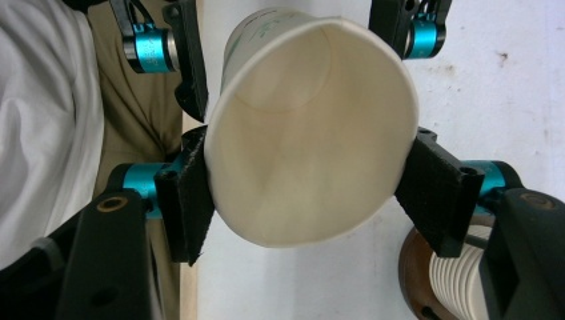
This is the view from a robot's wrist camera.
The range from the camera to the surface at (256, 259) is 231 millimeters.
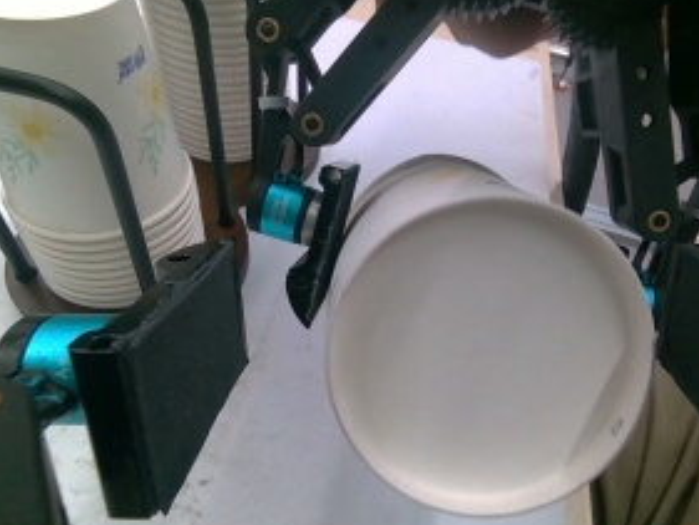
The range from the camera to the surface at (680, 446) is 313 millimeters.
